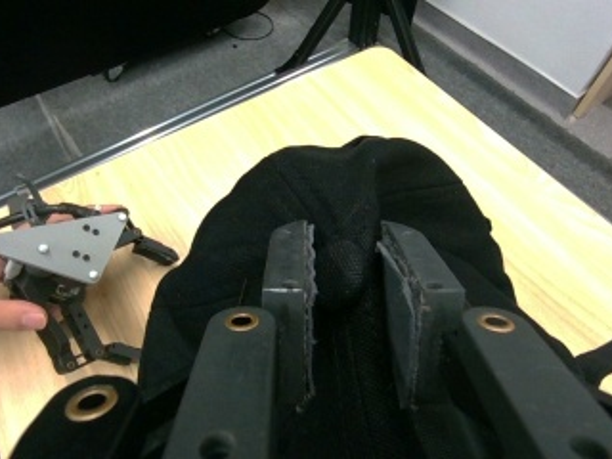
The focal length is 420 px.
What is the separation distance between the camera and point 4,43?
1.13 m

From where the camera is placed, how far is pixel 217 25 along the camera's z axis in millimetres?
1512

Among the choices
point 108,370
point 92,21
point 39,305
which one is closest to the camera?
point 39,305

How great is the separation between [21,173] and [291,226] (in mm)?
1478

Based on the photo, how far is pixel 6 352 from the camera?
37.2 centimetres

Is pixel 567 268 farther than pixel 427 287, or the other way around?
pixel 567 268

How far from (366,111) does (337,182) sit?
422 mm

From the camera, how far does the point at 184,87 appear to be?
1503mm

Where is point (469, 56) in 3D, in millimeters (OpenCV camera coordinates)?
(618, -653, 1560)

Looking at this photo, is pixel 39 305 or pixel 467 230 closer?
pixel 467 230

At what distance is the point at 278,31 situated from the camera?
66.21 inches

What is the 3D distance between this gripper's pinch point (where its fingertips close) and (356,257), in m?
0.005

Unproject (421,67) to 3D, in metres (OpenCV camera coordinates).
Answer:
(0.399, -0.557, 1.426)

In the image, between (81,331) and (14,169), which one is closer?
(81,331)

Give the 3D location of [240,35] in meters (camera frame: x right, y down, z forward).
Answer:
(-0.265, -0.782, 1.668)

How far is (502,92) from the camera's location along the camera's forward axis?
144.5 cm

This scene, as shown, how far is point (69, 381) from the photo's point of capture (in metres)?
0.36

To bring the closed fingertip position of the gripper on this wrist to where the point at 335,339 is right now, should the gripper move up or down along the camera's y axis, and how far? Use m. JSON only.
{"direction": "down", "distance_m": 0.020}

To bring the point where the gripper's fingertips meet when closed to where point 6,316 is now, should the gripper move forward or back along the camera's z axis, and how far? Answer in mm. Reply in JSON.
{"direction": "forward", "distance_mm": 183}

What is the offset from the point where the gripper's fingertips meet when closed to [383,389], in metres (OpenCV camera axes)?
(0.009, 0.028, -0.017)

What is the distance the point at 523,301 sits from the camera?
39.3cm

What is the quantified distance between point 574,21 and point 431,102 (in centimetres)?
102.9

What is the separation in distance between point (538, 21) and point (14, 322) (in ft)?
5.12

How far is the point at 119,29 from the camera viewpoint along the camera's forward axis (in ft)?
4.29

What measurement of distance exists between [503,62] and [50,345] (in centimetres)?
160.7

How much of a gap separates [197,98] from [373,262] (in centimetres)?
148.9

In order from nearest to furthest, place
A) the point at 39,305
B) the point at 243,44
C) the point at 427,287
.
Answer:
the point at 427,287 < the point at 39,305 < the point at 243,44
